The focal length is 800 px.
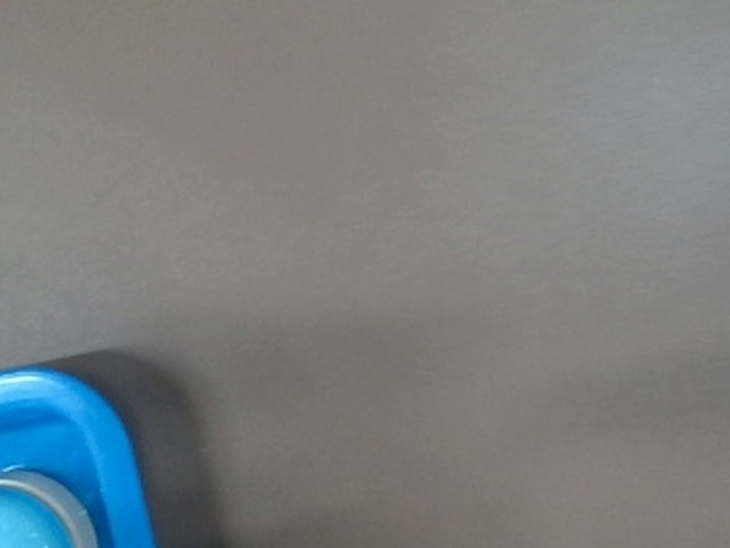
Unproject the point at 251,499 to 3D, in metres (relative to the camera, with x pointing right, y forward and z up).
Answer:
(-0.044, 0.309, -0.088)

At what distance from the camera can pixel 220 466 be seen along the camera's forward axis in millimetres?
310

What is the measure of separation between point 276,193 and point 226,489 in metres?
0.116

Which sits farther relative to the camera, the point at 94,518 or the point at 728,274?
the point at 94,518

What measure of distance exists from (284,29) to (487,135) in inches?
3.34

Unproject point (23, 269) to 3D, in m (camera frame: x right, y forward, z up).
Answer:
(-0.132, 0.314, 0.001)

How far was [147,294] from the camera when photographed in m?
0.310

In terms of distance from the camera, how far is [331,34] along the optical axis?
30.2cm

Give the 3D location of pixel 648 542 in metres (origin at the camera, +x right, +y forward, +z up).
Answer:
(0.108, 0.297, -0.103)

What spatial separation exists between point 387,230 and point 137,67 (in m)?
0.113

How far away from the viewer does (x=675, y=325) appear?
29.3 centimetres

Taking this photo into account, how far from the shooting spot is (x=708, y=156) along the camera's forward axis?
29.1 cm

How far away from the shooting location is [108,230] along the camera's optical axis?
311mm

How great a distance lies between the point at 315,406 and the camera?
0.306 m

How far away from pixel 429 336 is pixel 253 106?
10.8 centimetres

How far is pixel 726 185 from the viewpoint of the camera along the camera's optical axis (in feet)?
0.953

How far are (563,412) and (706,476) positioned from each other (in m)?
0.059

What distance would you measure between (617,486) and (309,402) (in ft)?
0.399

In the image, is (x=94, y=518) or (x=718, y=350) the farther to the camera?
(x=94, y=518)

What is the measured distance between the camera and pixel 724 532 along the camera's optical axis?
29.4cm
